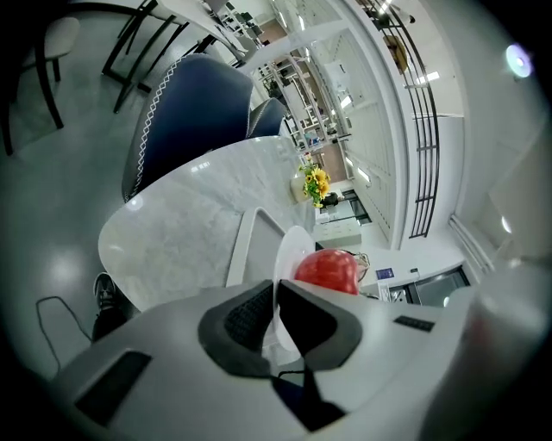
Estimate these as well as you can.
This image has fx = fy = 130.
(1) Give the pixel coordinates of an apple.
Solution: (328, 270)
